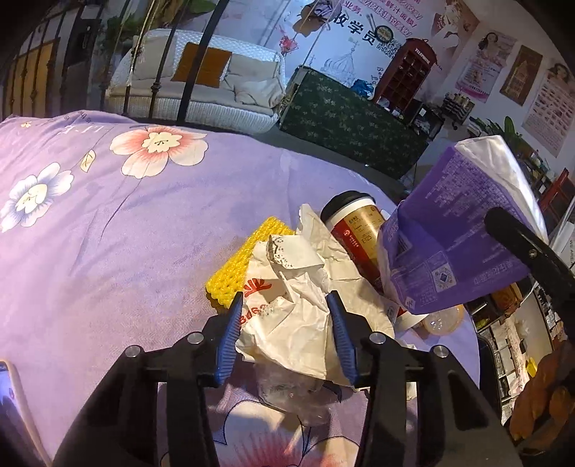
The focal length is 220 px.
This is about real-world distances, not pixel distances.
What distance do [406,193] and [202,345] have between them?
290.8 centimetres

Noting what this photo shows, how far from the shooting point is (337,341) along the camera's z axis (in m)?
0.090

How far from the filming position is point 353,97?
6.075ft

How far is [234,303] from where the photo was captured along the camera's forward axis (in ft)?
0.335

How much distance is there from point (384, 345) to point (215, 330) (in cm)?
6.7

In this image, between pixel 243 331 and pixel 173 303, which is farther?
pixel 173 303

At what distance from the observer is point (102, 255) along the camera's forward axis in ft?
0.482

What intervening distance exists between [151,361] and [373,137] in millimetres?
2703

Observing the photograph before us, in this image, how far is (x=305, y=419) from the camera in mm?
130

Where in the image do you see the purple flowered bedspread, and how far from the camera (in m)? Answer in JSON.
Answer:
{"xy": [108, 223], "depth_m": 0.168}

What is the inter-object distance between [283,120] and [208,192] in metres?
2.073

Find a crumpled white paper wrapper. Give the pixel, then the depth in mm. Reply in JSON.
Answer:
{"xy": [288, 316], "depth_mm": 101}

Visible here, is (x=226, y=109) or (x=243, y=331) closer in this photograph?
(x=243, y=331)

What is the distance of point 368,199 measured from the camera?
0.269 metres

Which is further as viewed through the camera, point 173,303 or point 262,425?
point 173,303

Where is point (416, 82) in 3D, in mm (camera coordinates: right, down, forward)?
(1674, -2080, 1950)

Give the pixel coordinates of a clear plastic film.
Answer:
(288, 392)

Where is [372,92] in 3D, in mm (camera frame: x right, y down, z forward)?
(999, -1777, 2054)

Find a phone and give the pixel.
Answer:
(11, 406)

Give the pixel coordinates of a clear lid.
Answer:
(442, 320)

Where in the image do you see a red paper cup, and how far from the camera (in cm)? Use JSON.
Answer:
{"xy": [356, 230], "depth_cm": 24.8}

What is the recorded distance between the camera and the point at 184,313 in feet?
0.513

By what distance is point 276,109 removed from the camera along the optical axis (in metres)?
1.169
